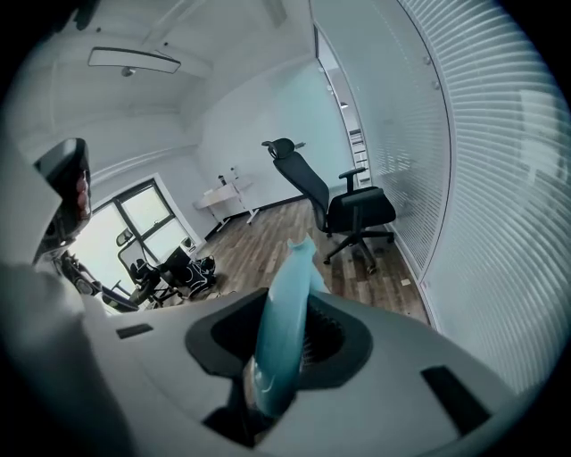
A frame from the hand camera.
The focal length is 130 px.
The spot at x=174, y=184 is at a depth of 240 cm.
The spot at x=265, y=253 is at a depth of 171 cm.
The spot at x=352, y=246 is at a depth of 123 cm.
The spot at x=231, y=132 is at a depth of 239 cm.
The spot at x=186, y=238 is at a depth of 253 cm.
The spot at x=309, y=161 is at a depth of 239 cm.
